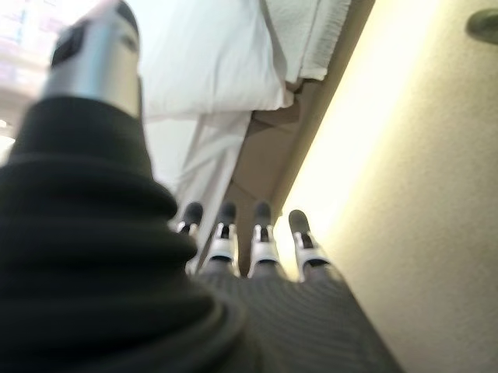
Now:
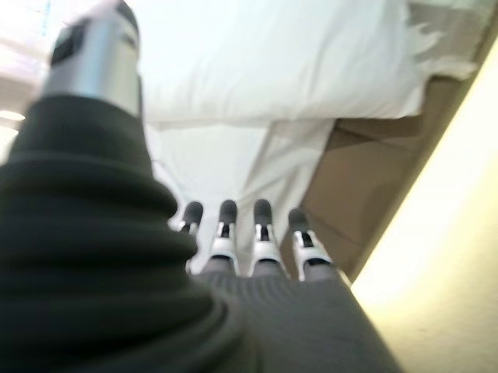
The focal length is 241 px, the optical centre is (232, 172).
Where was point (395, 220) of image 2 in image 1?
[293, 185]
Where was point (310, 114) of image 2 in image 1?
[220, 108]
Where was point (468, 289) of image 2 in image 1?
[346, 232]
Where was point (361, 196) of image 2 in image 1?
[266, 168]
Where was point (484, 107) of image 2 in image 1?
[357, 99]
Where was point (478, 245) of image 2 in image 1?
[352, 200]
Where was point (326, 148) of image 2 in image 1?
[246, 134]
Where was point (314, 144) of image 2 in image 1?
[237, 131]
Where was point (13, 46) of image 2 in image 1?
out of view
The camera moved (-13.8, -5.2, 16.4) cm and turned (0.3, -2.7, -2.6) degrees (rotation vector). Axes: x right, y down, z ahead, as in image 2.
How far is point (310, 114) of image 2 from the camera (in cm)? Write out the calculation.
In image 1: (220, 108)
Lens distortion: small
Without the rotation = (220, 108) rotated by (-0.3, 2.7, 2.6) degrees = (234, 109)
Disparity in x = 234 - 310 = -76 px
Pixels from centre = 234 - 232 = 2 px
Depth = (focal length * move right - pixels from centre * move ahead) / disparity = (241 * (-13.8) - 2 * 16.4) / (-76) = (-3325.8 - 32.8) / (-76) = -3358.6 / (-76) = 44.2 cm
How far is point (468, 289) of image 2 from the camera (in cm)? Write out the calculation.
In image 1: (346, 232)
Lens distortion: too large to triangulate
Depth ~ 51.0 cm
